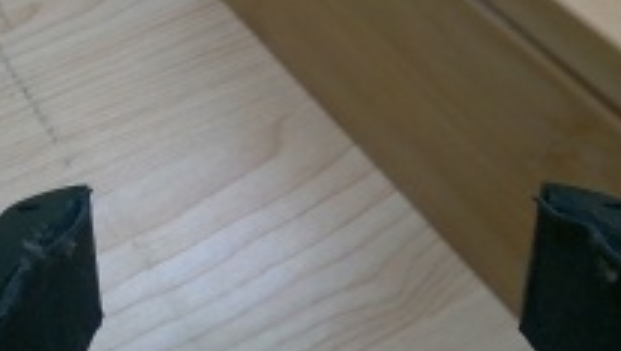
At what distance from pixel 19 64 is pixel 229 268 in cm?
10.9

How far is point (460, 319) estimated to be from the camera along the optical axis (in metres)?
0.19

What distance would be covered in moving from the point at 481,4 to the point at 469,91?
0.073ft

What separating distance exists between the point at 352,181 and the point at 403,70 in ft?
0.14

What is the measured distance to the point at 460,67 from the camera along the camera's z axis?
0.17 meters

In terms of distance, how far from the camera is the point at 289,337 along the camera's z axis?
17.6 cm

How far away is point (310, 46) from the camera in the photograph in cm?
22.2

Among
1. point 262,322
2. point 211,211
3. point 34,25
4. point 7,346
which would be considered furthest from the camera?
point 34,25

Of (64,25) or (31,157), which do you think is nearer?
(31,157)

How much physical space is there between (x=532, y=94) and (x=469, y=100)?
2.0 centimetres

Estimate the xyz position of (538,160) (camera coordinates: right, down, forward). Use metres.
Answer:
(0.054, -0.003, 0.160)

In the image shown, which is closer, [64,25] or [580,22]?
[580,22]

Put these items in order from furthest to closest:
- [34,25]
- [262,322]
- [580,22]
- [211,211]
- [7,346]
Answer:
1. [34,25]
2. [211,211]
3. [262,322]
4. [580,22]
5. [7,346]

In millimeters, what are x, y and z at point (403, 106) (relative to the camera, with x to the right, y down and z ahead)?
(26, -19, 193)

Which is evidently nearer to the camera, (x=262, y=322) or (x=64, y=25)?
(x=262, y=322)

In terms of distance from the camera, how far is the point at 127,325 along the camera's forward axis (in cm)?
17.2

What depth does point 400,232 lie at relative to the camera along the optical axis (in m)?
0.20

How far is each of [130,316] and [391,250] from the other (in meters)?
0.08

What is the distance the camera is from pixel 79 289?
0.09 m

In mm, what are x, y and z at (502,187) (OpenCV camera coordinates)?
(50, 4, 173)

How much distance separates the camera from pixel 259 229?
0.20 metres

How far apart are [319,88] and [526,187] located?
0.09 metres

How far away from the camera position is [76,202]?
0.306 feet
